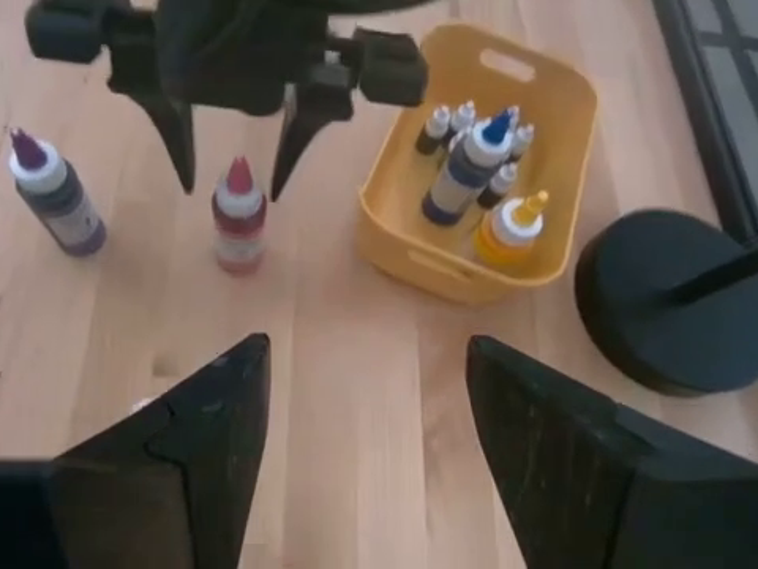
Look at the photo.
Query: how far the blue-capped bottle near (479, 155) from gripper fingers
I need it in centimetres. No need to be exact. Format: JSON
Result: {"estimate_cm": 27}
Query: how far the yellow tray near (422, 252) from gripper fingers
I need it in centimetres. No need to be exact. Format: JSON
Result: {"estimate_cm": 23}
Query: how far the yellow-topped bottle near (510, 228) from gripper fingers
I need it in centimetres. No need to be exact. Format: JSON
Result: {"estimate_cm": 24}
